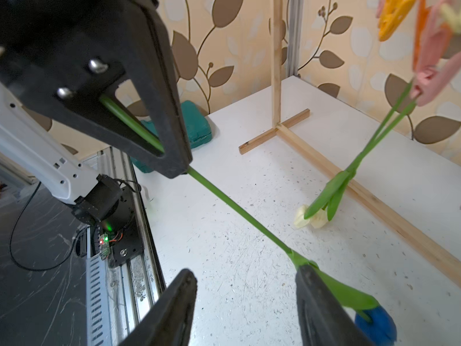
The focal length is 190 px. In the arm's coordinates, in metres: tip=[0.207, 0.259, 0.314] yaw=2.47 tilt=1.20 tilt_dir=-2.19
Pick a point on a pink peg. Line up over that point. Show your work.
Pink peg: pixel (431, 77)
Spot straight below the gripper: (265, 334)
Offset right in the picture ≈ 0.164 m
Offset up in the picture ≈ 0.143 m
Picture right, in the arm's axes = (cos(yaw), sin(yaw)) = (cos(2.47), sin(2.47)) = (-0.783, 0.622)
Picture up, in the arm's axes = (-sin(yaw), cos(yaw)) = (-0.622, -0.783)
Move = offset right × picture right + offset up × picture up = 0.164 × (-0.783, 0.622) + 0.143 × (-0.622, -0.783) = (-0.217, -0.010) m
Target = tip + move = (0.207, 0.259) + (-0.217, -0.010) = (-0.010, 0.249) m
Distance to move = √((-0.217)² + (-0.010)²) = 0.217 m
Already lined up (within 0.02 m)? 0.217 ≥ 0.02, so no
